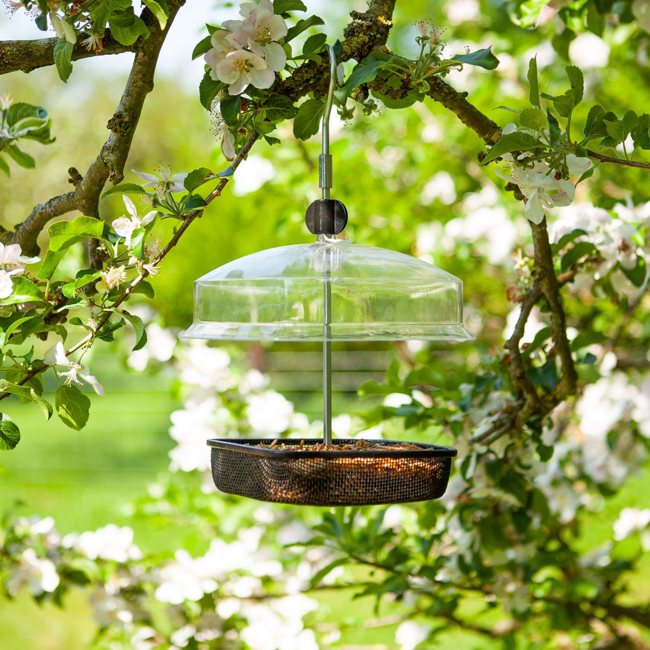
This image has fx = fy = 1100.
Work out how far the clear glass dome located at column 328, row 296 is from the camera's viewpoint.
The clear glass dome located at column 328, row 296 sits about 86.6 cm away.
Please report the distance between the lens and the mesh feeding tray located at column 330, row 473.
I'd say 82.9 cm.
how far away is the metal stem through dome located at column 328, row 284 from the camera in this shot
It's 86.5 cm away.
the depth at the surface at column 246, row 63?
I'd estimate 86.9 cm.
